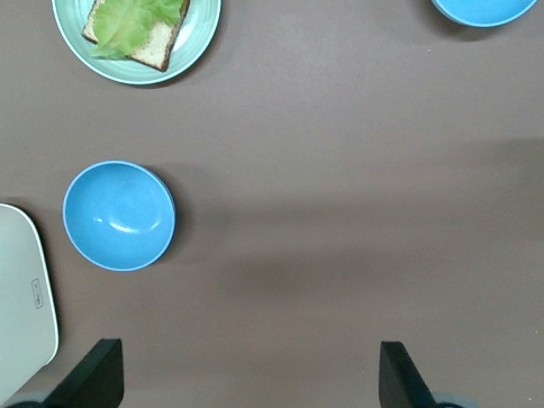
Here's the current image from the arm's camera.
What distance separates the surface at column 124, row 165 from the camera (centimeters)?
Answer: 51.7 centimeters.
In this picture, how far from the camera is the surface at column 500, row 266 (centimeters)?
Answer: 56.0 centimeters.
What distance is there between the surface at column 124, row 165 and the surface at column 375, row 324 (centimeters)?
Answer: 38.2 centimeters.
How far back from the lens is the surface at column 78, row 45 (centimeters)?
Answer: 51.4 centimeters.
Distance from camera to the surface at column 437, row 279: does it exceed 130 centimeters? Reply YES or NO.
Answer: NO.
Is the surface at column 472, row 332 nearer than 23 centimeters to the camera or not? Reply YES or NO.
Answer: NO.
